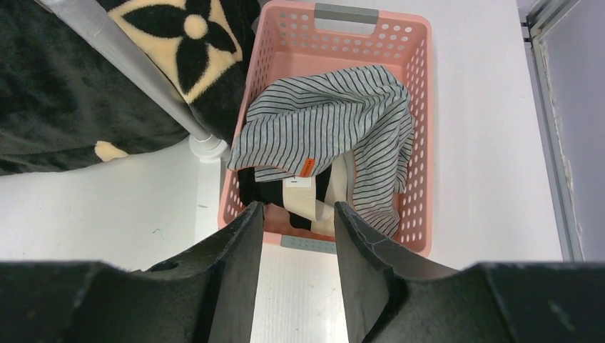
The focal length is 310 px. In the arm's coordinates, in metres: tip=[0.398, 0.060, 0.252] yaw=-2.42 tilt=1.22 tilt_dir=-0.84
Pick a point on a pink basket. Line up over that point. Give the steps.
Pink basket: pixel (299, 50)
Where the gripper would land: (302, 242)
Error right in the image ≈ -0.006 m
Error up in the image ≈ 0.282 m
Image right, in the arm's axes = (cos(yaw), sin(yaw)) = (cos(-2.42), sin(-2.42)) = (-0.751, -0.661)
Image up, in the arm's axes = (-sin(yaw), cos(yaw)) = (0.661, -0.751)
Move = error right × image right + error up × image up = -0.006 × (-0.751, -0.661) + 0.282 × (0.661, -0.751) = (0.191, -0.208) m
Goal = tip + move = (0.398, 0.060) + (0.191, -0.208) = (0.589, -0.148) m
Length of the move = √(0.191² + (-0.208)²) = 0.282 m
Lined up before the move (within 0.02 m)? 0.282 ≥ 0.02, so no
